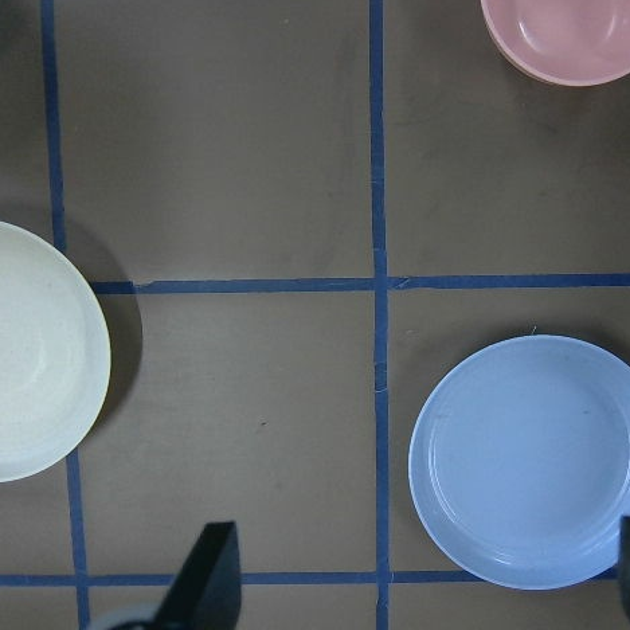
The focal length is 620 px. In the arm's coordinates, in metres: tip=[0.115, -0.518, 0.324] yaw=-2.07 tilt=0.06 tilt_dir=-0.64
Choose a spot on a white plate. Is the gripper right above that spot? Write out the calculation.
White plate: at (14, 349)
Going straight down, the gripper lands at: (394, 365)
Gap right in the picture ≈ -0.291 m
Gap up in the picture ≈ 0.019 m
Picture right, in the arm's axes = (cos(yaw), sin(yaw)) = (cos(-2.07), sin(-2.07)) = (-0.479, -0.878)
Picture up, in the arm's axes = (-sin(yaw), cos(yaw)) = (0.878, -0.479)
Move = gap right × picture right + gap up × picture up = -0.291 × (-0.479, -0.878) + 0.019 × (0.878, -0.479) = (0.156, 0.246) m
New position = tip + move = (0.115, -0.518) + (0.156, 0.246) = (0.271, -0.272) m
Distance to move = √(0.156² + 0.246²) = 0.291 m
Lined up (within 0.02 m)? 0.291 ≥ 0.02, so no
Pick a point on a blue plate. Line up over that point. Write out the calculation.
Blue plate: at (537, 462)
Going straight down, the gripper lands at: (394, 365)
Gap right in the picture ≈ 0.112 m
Gap up in the picture ≈ -0.080 m
Picture right, in the arm's axes = (cos(yaw), sin(yaw)) = (cos(-2.07), sin(-2.07)) = (-0.479, -0.878)
Picture up, in the arm's axes = (-sin(yaw), cos(yaw)) = (0.878, -0.479)
Move = gap right × picture right + gap up × picture up = 0.112 × (-0.479, -0.878) + (-0.080) × (0.878, -0.479) = (-0.124, -0.060) m
New position = tip + move = (0.115, -0.518) + (-0.124, -0.060) = (-0.009, -0.578) m
Distance to move = √((-0.124)² + (-0.060)²) = 0.138 m
Lined up already (within 0.02 m)? 0.138 ≥ 0.02, so no
